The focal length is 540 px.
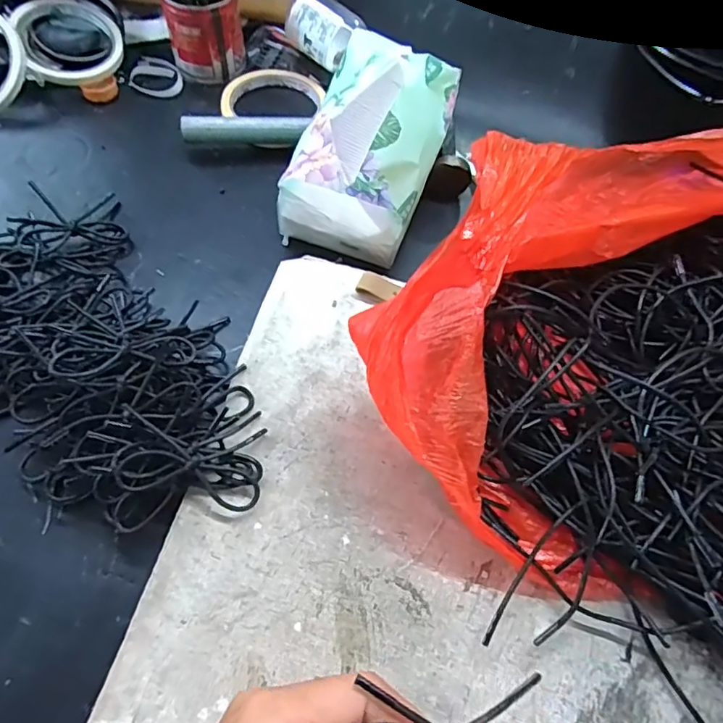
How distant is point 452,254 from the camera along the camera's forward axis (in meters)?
0.236

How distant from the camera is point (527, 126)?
51.6 centimetres

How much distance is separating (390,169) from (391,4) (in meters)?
0.252

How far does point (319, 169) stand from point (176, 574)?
25.4cm

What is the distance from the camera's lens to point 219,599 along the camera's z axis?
10.39 inches

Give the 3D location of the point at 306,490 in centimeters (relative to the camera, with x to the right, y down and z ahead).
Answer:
(-3.0, 7.0, 29.4)

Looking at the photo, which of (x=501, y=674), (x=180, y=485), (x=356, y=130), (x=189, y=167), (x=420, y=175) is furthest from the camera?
(x=189, y=167)

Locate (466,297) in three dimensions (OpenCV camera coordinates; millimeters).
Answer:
(52, -32, 270)

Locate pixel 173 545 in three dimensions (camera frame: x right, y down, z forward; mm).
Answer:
(-95, 93, 274)

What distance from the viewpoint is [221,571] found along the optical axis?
0.270 m

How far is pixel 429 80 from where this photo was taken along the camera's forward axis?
375mm

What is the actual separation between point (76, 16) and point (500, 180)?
45.4 cm

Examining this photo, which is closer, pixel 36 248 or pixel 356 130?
pixel 356 130

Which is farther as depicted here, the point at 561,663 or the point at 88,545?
the point at 88,545

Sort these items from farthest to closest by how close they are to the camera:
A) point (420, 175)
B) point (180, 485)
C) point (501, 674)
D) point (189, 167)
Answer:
point (189, 167)
point (420, 175)
point (180, 485)
point (501, 674)

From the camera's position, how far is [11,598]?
10.91 inches

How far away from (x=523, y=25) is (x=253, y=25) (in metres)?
0.249

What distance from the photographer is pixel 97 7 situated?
1.628 feet

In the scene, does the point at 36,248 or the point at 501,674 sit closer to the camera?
the point at 501,674

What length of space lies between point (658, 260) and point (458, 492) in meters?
0.217

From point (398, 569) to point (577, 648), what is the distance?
0.095m

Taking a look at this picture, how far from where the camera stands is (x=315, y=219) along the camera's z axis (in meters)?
0.377

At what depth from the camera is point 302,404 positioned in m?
0.319
